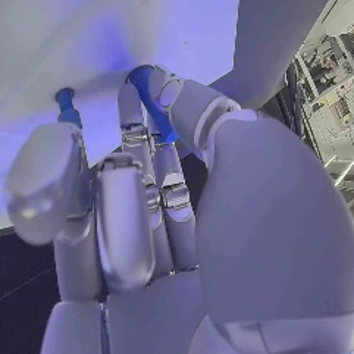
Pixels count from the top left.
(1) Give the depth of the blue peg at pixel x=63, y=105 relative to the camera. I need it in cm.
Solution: 10.0 cm
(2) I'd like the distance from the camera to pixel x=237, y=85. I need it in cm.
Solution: 27.6 cm
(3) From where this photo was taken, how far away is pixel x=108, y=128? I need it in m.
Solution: 0.175 m
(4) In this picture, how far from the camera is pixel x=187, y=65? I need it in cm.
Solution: 15.5 cm
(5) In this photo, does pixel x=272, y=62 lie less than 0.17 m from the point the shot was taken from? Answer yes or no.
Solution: No
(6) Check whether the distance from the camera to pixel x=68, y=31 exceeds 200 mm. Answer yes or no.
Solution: No
